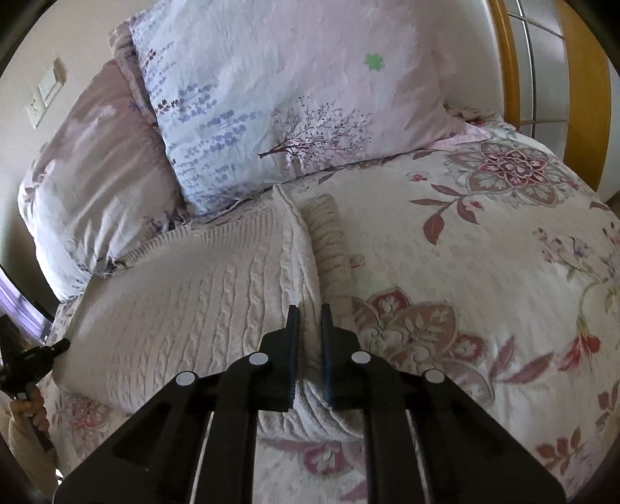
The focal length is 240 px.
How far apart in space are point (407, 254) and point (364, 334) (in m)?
0.07

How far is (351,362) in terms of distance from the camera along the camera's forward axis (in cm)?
7.5

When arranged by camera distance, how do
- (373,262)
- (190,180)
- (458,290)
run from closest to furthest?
(458,290), (373,262), (190,180)

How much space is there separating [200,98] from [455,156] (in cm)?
29.9

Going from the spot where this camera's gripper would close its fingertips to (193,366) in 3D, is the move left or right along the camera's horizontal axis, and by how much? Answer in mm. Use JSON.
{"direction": "left", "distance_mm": 74}

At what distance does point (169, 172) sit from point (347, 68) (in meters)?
0.26

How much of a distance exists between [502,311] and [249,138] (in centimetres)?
26.9

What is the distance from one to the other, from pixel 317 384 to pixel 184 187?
27.9 cm

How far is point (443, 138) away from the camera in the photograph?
244 mm

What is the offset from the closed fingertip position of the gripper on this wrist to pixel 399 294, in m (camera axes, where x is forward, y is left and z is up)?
(0.006, -0.055, 0.011)

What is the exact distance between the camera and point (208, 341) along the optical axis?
0.14 m

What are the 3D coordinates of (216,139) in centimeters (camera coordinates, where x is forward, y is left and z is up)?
(23.0, 10.2, 12.7)

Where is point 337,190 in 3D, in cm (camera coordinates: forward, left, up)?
(24.2, -3.2, 6.6)

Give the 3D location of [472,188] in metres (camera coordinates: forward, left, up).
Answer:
(0.180, -0.158, 0.061)

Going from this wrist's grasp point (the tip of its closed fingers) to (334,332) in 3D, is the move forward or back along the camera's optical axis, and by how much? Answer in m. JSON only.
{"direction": "back", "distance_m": 0.034}

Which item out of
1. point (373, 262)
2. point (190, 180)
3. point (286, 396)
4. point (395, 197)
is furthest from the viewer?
point (190, 180)

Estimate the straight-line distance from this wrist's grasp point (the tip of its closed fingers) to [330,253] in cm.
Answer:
5.2

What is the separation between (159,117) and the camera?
0.22m

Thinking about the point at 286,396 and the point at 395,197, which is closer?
the point at 286,396

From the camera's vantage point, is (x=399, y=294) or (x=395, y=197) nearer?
(x=399, y=294)

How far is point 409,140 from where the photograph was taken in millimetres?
234

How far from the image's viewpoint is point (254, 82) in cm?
19.0

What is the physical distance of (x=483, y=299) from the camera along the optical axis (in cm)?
11.2

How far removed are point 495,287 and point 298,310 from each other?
12.4 cm

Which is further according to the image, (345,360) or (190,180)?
(190,180)

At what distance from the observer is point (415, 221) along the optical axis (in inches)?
6.82

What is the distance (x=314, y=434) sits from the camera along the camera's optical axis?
87 mm
